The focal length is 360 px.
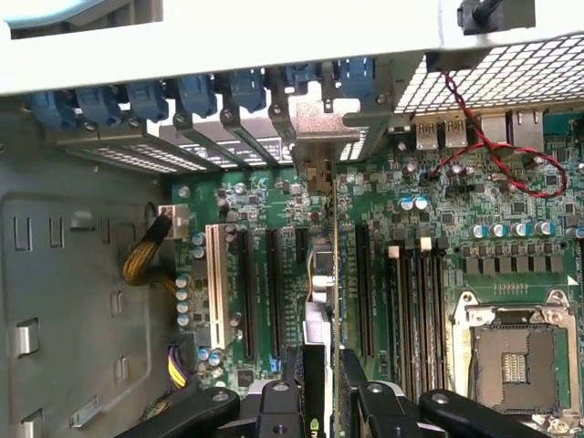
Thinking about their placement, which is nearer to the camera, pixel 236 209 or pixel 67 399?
pixel 67 399

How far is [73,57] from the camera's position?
0.11 m

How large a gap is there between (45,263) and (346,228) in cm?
17.3

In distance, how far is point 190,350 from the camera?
0.25 metres

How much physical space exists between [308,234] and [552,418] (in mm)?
198

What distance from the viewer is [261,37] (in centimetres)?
10.1

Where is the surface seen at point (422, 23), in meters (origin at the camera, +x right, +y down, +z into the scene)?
(0.035, -0.054, 0.096)

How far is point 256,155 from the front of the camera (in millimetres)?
214

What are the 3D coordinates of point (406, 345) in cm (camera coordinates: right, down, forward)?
(7.8, 8.3, 24.2)

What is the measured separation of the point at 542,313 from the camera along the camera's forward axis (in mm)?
230

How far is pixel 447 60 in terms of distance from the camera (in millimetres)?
111

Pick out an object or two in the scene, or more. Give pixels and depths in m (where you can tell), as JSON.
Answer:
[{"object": "blue slot clips", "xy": [238, 91], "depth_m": 0.132}, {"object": "gpu", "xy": [318, 306]}]

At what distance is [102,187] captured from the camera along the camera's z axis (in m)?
0.20

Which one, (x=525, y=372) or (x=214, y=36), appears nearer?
(x=214, y=36)

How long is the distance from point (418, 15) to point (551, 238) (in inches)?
8.01

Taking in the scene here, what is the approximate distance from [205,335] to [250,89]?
0.606ft

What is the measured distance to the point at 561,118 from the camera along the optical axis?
0.733 ft

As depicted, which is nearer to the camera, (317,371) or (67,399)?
(317,371)
